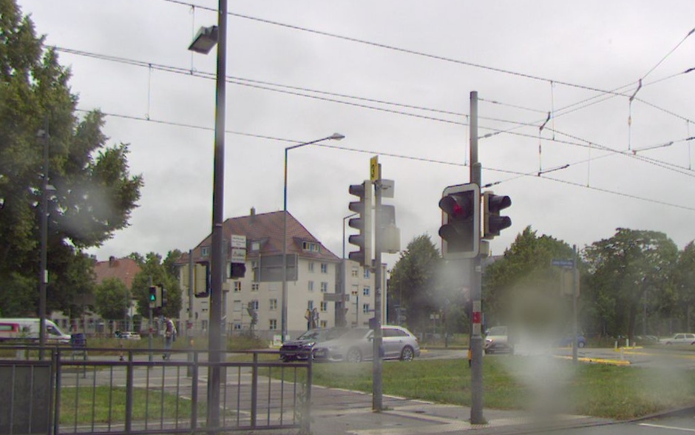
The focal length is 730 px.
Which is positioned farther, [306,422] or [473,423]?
[473,423]

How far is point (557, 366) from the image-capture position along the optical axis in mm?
20382

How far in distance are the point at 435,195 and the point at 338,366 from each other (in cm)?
1153

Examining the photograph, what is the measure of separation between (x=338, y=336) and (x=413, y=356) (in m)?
2.96

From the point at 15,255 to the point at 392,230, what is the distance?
80.2 feet

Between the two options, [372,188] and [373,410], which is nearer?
[373,410]

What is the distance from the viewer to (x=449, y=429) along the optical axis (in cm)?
861

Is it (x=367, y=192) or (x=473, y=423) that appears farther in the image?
(x=367, y=192)

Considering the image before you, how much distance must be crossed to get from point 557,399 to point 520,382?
384 cm

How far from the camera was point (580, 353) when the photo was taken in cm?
2603

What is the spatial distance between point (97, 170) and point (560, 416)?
964 inches

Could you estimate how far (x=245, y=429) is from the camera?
798 centimetres

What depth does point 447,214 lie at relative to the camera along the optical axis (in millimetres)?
10148

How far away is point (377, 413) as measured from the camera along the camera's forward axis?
10.4m

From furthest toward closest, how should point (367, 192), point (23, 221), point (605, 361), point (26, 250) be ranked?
point (26, 250) > point (23, 221) > point (605, 361) > point (367, 192)

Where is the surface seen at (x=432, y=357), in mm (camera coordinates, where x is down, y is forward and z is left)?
(4543, 24224, -2869)

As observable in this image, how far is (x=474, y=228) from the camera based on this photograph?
393 inches

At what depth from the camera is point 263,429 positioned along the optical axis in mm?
8044

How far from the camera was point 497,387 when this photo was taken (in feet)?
45.2

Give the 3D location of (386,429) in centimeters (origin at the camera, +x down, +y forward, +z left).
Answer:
(252, 879, -49)

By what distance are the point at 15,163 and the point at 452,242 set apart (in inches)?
832

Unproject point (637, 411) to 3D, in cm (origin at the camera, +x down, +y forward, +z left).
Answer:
(273, 1040, -427)

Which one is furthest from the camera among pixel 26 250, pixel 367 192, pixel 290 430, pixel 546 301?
pixel 546 301
